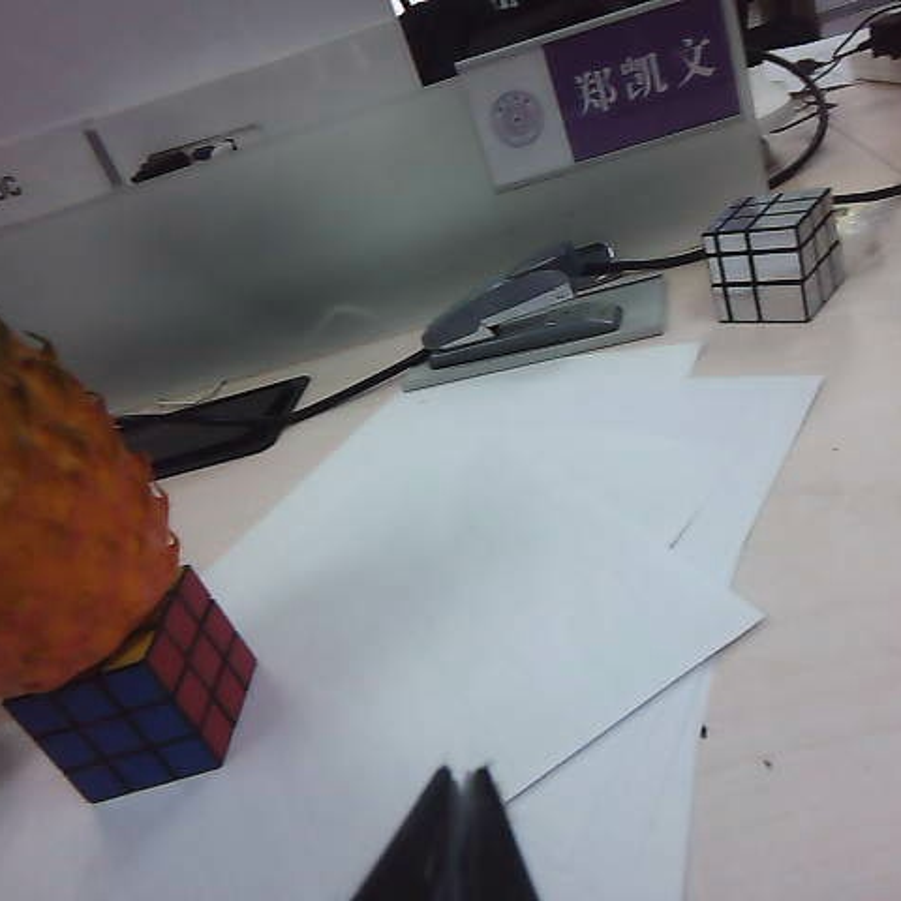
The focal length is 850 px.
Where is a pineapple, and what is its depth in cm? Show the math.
Pixel: (51, 543)
Endpoints: (53, 353), (53, 687)
Span in the image = 687 - 353 = 334 px
True span ≈ 11.3 cm
Depth = focal length × true span / span in the image = 850 × 11.3 / 334 = 28.8 cm
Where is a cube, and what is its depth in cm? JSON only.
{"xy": [147, 721], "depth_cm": 31.2}
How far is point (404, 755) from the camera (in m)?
0.303
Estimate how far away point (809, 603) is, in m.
0.306
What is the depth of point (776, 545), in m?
0.338
